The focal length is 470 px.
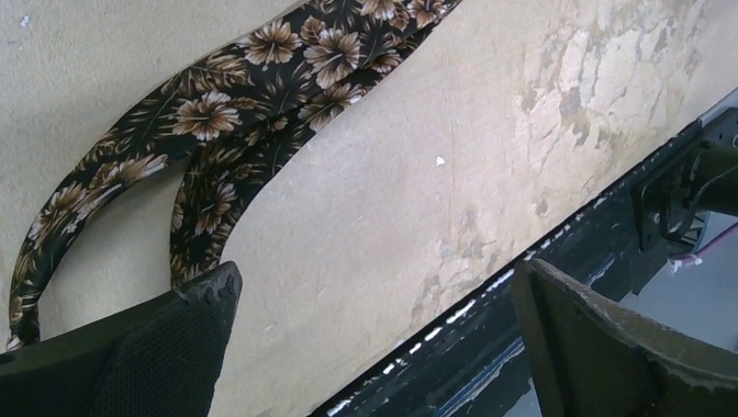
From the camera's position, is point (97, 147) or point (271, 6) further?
point (271, 6)

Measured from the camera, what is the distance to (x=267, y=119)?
0.629ft

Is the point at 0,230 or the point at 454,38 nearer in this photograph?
the point at 0,230

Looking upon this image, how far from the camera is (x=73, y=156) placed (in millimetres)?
174

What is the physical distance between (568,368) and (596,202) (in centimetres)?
29.0

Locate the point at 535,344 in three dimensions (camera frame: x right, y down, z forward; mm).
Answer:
(50, 40, 138)

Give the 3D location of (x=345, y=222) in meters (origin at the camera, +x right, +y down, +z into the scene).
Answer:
(-0.011, 0.007, 0.243)

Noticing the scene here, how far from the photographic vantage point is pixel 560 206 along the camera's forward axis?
34.3 cm

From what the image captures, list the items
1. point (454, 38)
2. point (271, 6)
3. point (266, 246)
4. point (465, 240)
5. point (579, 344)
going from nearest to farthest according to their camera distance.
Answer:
point (579, 344) < point (271, 6) < point (266, 246) < point (454, 38) < point (465, 240)

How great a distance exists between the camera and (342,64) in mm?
200

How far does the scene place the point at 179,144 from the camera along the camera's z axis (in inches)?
6.79

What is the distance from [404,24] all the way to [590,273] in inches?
10.83

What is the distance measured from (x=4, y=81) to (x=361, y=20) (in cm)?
13.0

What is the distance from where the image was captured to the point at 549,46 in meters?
0.29

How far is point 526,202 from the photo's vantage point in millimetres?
319

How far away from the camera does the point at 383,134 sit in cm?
24.1

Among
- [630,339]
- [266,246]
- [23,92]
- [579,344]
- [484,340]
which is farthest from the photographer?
[484,340]

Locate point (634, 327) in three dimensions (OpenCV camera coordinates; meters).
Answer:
(0.052, 0.023, 0.089)

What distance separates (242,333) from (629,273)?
0.35 m

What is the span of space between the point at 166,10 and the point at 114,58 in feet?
0.08

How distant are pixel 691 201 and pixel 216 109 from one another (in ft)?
1.41

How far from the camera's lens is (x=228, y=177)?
0.623 feet

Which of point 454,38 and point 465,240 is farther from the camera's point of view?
point 465,240
